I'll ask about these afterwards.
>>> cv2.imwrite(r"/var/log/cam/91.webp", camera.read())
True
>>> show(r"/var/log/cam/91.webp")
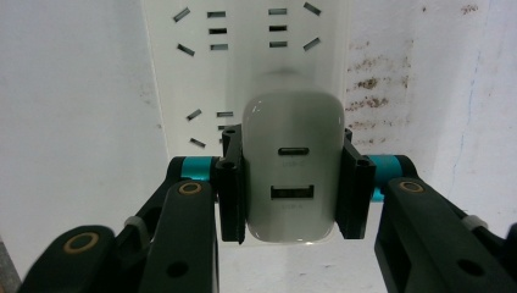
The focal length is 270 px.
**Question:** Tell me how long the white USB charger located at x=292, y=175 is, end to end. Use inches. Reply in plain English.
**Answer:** I'd guess 2.1 in.

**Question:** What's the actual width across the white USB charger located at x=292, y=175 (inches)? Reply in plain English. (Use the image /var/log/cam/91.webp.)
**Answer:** roughly 1.2 in

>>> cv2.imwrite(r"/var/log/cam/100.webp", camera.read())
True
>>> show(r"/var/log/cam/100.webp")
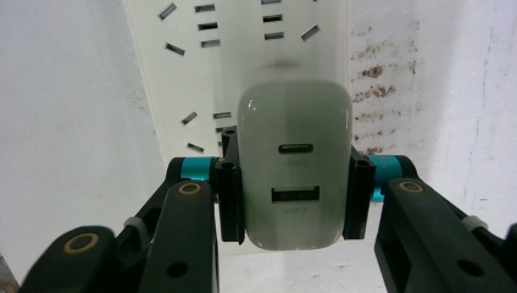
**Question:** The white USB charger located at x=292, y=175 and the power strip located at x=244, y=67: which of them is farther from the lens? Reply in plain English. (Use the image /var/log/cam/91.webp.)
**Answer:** Looks like the power strip.

